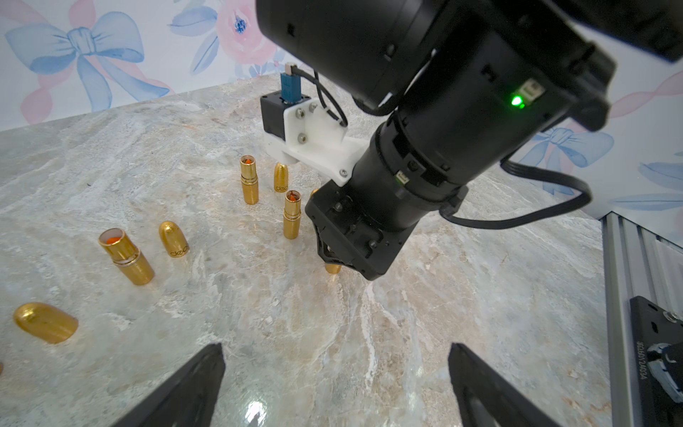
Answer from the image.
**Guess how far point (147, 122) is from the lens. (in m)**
Approximately 0.371 m.

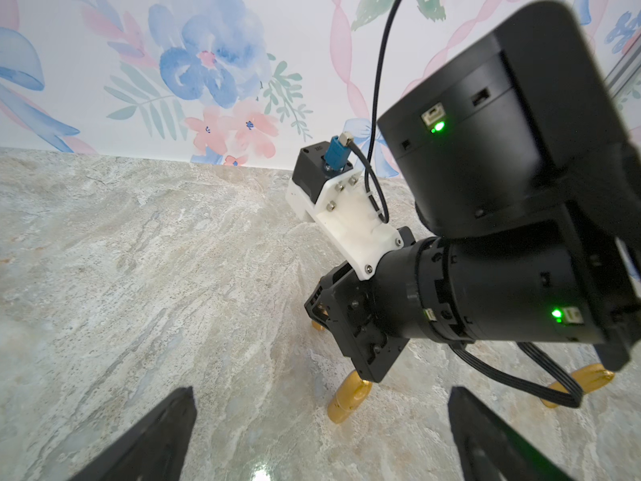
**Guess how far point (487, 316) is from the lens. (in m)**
Approximately 0.121 m.

